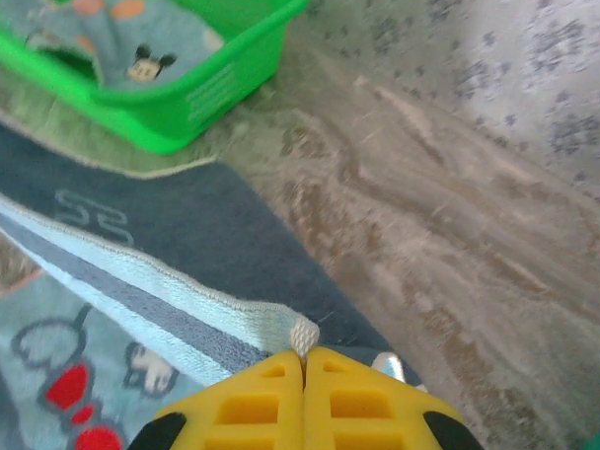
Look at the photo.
Operator: Which of these two is further from the camera: the surface at x=150, y=392, the surface at x=573, y=15? Answer in a sentence.
Robot: The more distant is the surface at x=573, y=15.
Operator: The surface at x=365, y=395 or the surface at x=511, y=132: which one is farther away from the camera? Tell me briefly.
Robot: Probably the surface at x=511, y=132.
Operator: In this photo, does the surface at x=127, y=54 lie less than 200 mm from the point the shot was taken from? Return a boolean.
Robot: False
Operator: In this picture, how far from the camera is the surface at x=282, y=314? Tell me briefly.
Robot: Estimated at 95 mm.
Operator: I'd like to know the distance between the surface at x=511, y=132 and the surface at x=150, y=392. Tell me briefly.
Robot: Somewhere around 423 mm.
Operator: Estimate depth: the surface at x=275, y=149. Answer in a sentence.
Robot: It's about 390 mm away.
